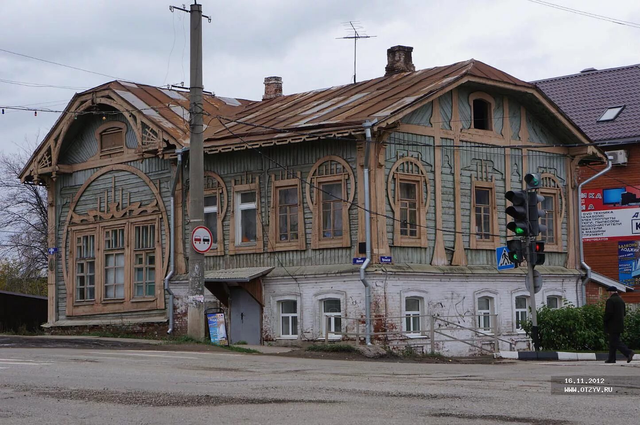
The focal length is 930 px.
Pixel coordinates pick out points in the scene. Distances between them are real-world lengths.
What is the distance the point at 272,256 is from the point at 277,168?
94.0 inches

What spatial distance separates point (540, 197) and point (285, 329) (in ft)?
29.8

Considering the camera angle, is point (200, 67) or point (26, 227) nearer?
point (200, 67)

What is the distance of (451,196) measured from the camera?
993 inches

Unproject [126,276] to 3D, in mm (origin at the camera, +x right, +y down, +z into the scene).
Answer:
(-5987, 1980, 28781)

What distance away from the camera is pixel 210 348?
69.3ft

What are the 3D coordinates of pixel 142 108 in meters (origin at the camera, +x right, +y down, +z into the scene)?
(-5.29, -3.10, 27.77)

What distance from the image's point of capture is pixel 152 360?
1697 cm

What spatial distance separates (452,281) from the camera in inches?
974

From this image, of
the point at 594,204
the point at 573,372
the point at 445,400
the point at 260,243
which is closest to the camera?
the point at 445,400

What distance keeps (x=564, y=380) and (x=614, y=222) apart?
23.0m

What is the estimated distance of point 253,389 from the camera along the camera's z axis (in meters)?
11.4

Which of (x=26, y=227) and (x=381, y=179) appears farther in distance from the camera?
(x=26, y=227)

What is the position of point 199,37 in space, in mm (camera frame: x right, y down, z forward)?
(-2951, -4307, 22875)

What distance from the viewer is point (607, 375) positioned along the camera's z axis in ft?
45.4

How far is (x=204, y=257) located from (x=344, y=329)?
5.52 meters

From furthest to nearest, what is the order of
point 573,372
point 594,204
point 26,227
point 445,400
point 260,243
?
point 26,227 > point 594,204 > point 260,243 > point 573,372 > point 445,400

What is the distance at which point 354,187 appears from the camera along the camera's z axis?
2352cm

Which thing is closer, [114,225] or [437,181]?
[437,181]

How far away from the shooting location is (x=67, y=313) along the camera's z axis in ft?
99.8

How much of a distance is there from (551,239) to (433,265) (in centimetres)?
523

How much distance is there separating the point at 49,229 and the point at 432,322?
14.6 metres

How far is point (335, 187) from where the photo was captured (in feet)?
79.3
